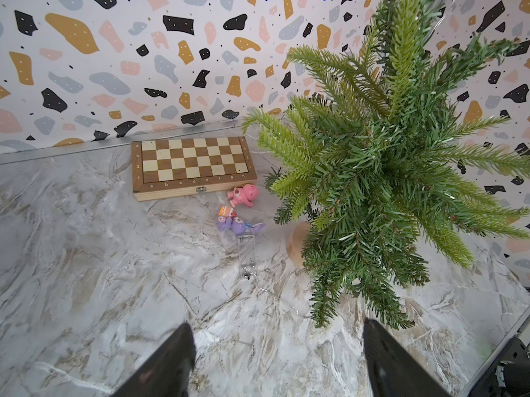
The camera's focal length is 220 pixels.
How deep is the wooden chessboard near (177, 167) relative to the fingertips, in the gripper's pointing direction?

37.6 centimetres

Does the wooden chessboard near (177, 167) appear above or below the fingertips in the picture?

above

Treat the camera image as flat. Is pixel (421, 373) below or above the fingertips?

below

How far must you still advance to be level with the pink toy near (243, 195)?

36.9 centimetres

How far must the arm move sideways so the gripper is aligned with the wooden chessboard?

left 21.0 centimetres

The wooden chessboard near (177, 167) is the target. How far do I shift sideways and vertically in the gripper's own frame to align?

left 21.0 centimetres / down 5.0 centimetres

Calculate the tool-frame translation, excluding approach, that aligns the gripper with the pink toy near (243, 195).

left 7.9 centimetres / down 10.5 centimetres

